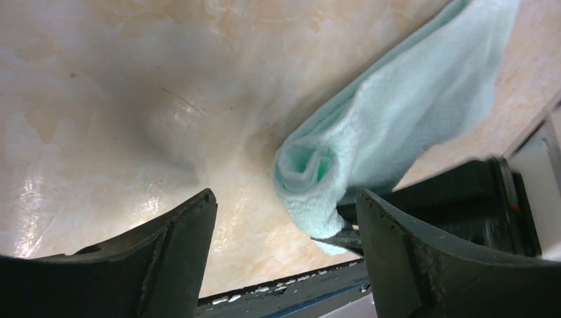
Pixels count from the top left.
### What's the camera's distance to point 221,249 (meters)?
0.203 metres

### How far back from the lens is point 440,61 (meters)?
0.184 metres

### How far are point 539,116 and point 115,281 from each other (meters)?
0.602 metres

